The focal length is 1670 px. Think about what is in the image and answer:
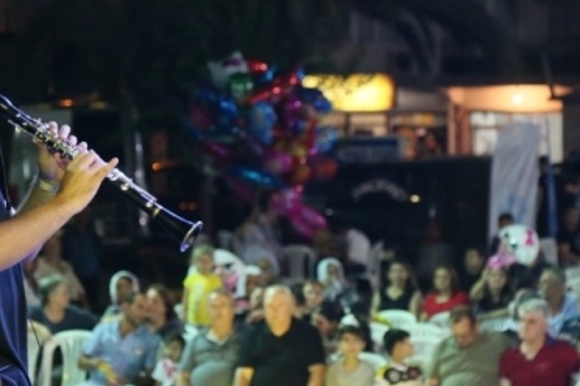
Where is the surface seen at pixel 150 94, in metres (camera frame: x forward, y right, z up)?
(19.83, -1.65, 1.17)

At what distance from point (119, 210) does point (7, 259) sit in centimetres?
1486

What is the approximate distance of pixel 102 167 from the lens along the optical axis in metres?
2.83

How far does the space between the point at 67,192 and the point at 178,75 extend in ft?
54.9

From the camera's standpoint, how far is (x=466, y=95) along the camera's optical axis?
1214 inches

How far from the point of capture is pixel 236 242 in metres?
14.5

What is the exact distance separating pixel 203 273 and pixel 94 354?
3.81ft

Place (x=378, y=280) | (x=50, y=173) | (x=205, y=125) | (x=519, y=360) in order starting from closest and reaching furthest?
(x=50, y=173), (x=519, y=360), (x=378, y=280), (x=205, y=125)

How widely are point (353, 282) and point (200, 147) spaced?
4.27 m

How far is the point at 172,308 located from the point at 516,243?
2.86 meters

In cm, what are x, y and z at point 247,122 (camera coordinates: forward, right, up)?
(1560, -40, 66)

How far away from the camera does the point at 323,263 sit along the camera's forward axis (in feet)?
38.1

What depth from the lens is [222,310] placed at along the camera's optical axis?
9.38 metres

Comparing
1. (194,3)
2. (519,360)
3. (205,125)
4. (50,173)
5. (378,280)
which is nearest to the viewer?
(50,173)

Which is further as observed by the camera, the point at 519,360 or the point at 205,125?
the point at 205,125

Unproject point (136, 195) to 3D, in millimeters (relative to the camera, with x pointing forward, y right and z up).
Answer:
(3108, -285, -4)

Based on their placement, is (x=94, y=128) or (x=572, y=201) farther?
(x=94, y=128)

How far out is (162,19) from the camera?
62.9 feet

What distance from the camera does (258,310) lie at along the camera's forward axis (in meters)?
9.52

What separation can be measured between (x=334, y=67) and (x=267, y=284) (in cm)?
832

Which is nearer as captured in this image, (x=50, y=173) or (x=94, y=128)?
(x=50, y=173)

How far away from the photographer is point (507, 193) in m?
13.8

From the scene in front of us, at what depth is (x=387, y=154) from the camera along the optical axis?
63.4 feet
